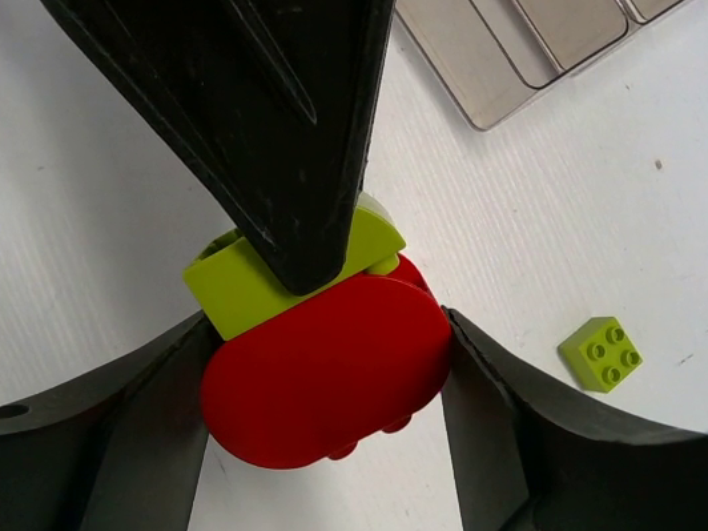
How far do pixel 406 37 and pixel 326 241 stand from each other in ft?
0.81

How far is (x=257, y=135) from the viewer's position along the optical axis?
0.10 metres

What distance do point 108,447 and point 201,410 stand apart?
0.155ft

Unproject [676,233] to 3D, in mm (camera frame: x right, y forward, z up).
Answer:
(212, 340, 21)

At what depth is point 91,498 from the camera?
74mm

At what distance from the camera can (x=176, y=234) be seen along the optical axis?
0.27m

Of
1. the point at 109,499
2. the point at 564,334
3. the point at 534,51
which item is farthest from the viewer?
the point at 534,51

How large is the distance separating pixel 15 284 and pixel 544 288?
0.931ft

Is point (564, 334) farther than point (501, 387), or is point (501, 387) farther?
point (564, 334)

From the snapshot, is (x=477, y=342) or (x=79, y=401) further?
(x=477, y=342)

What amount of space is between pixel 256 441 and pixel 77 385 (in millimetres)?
50

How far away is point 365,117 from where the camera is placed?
0.318 feet

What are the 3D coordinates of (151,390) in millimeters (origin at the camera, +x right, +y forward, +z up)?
(-37, 96, -23)

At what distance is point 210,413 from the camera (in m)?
0.12

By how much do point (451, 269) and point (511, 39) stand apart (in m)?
0.15

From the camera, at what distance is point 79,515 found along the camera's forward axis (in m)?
0.07

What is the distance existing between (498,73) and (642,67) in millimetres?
111

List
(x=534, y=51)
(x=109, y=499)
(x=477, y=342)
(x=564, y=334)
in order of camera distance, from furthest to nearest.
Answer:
(x=534, y=51), (x=564, y=334), (x=477, y=342), (x=109, y=499)

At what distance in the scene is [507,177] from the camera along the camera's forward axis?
1.036 feet

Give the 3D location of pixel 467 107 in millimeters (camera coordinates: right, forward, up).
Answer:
(69, 315, 96)

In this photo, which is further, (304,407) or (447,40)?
(447,40)

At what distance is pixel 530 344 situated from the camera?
30.5 cm

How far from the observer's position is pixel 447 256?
11.81 inches
